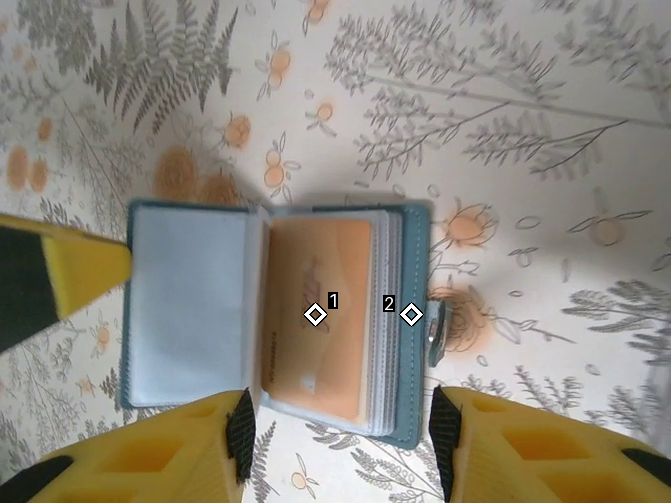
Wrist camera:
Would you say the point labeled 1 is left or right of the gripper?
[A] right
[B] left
[B] left
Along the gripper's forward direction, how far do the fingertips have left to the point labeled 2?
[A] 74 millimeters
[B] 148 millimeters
[A] 74 millimeters
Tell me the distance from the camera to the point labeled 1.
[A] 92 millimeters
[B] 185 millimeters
[B] 185 millimeters
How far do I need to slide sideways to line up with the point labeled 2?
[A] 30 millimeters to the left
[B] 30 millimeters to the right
[B] 30 millimeters to the right
